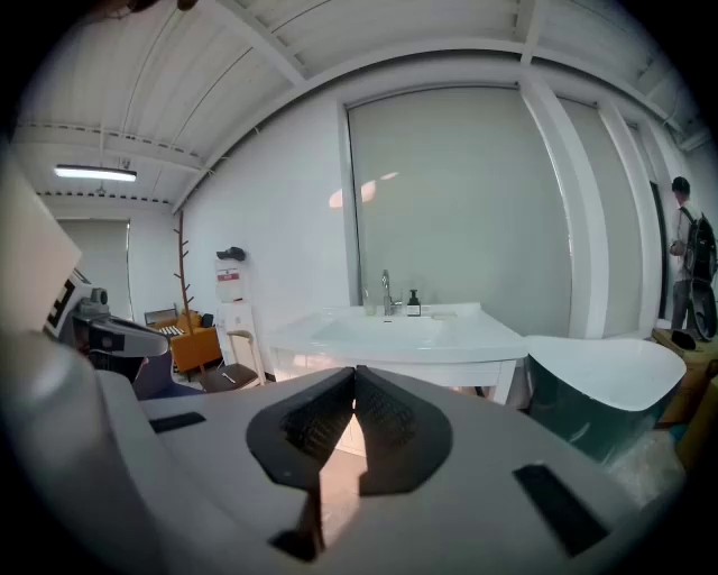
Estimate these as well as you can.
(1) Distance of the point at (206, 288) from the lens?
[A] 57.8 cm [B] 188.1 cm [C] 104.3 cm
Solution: B
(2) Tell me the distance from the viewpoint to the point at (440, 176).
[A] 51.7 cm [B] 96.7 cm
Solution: B
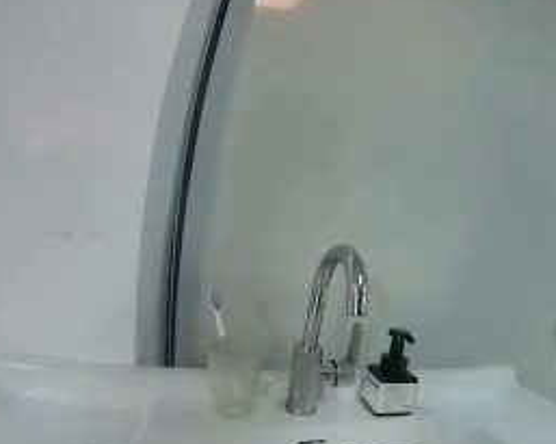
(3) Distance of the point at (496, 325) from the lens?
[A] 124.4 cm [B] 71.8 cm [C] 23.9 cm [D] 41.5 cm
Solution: B
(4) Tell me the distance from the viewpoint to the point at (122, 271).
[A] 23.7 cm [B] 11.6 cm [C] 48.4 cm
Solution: C
